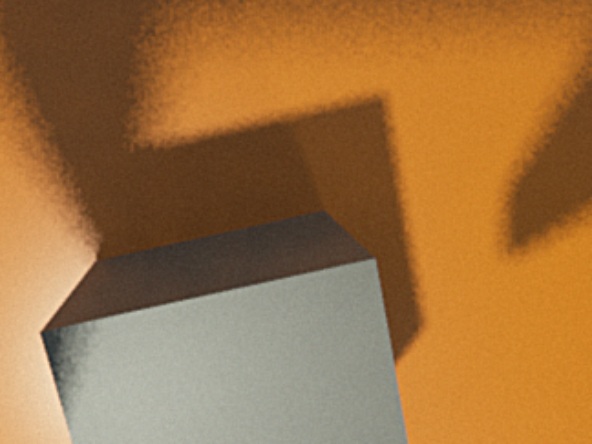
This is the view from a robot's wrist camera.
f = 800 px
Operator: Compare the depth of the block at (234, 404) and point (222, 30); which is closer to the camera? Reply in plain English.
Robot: The block at (234, 404), by the look of it.
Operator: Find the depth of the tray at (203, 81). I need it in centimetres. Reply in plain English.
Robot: I'd estimate 18.7 cm.
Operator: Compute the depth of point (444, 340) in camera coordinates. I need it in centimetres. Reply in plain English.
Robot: That's 20.2 cm.
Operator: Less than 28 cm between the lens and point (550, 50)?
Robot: Yes.
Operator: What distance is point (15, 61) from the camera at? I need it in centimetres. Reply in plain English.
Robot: Approximately 18.2 cm.
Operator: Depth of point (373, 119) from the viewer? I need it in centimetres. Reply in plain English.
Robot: About 19.2 cm.
